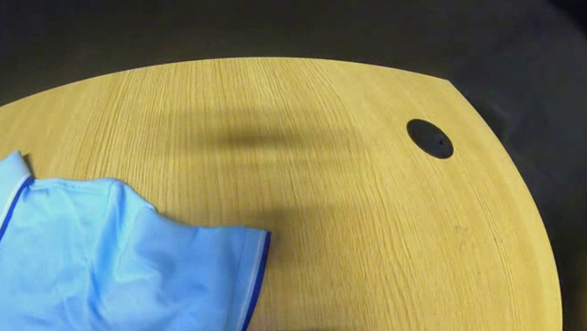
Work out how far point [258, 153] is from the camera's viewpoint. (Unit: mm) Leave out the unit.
207
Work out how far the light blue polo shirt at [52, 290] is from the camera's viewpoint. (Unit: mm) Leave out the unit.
103
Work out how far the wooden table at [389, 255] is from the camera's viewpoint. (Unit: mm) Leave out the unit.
171
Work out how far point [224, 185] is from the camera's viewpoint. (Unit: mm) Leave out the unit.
184
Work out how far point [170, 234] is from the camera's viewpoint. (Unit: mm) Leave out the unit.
153
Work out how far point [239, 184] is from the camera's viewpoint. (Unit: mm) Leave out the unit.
186
